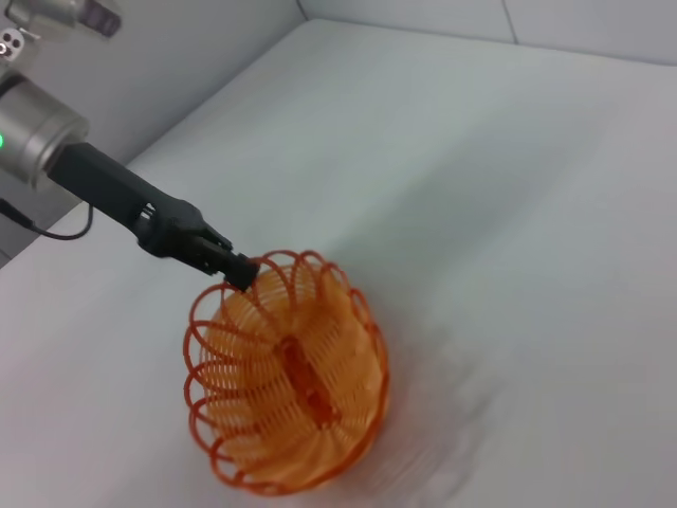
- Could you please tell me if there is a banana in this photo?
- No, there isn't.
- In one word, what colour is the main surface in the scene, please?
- White
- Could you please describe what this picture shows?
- A black robotic gripper attached to a silver arm is at the rim of an orange woven basket with a looped edge, above a plain white surface.
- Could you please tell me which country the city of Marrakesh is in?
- Morocco
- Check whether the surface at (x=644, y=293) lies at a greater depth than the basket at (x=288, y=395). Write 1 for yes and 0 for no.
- 0
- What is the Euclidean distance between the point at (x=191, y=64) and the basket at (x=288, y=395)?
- ~57.5 centimetres
